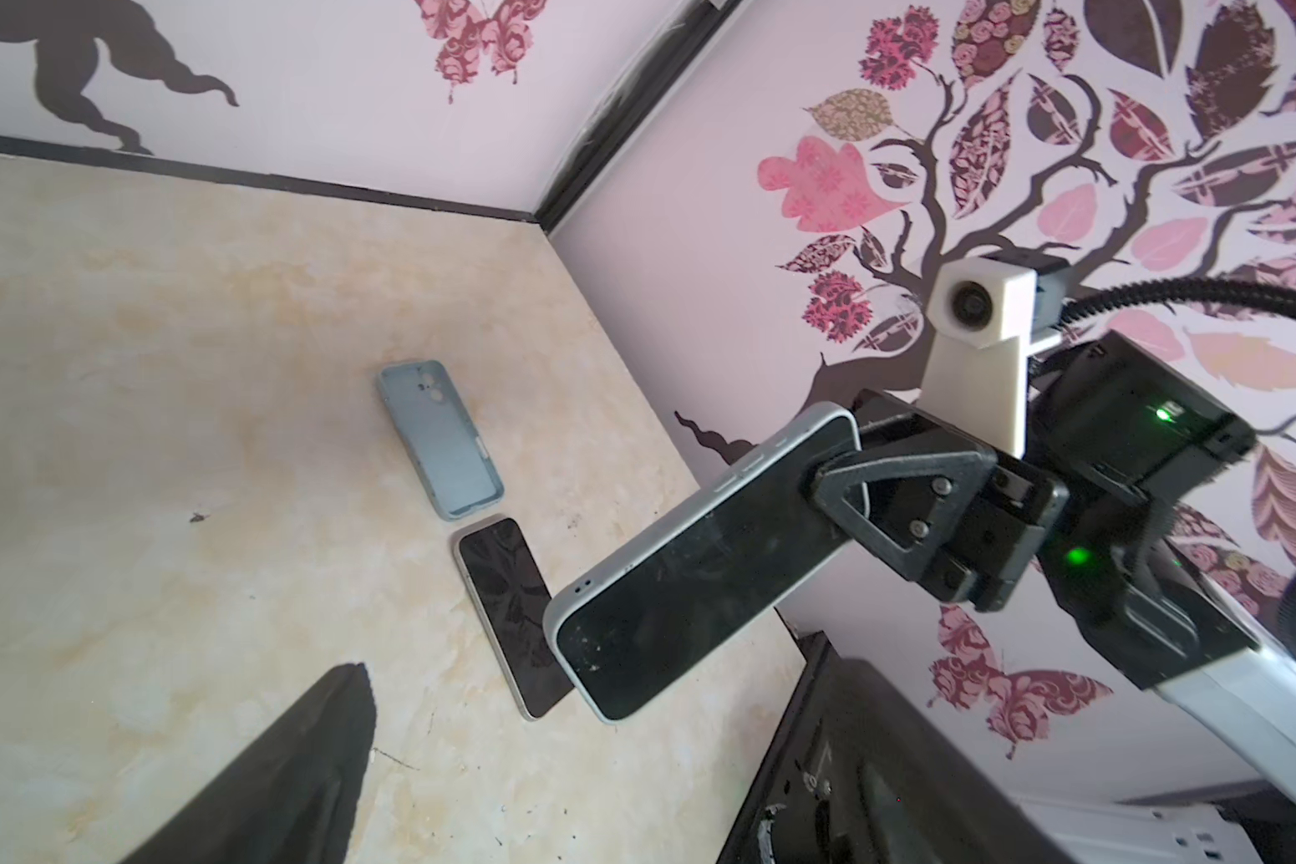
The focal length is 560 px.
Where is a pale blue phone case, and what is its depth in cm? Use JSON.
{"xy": [434, 426], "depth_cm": 53.2}
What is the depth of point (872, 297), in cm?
72.0
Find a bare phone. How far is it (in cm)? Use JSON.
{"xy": [496, 561], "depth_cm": 48.9}
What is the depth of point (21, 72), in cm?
41.0
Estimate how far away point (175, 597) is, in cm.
33.2
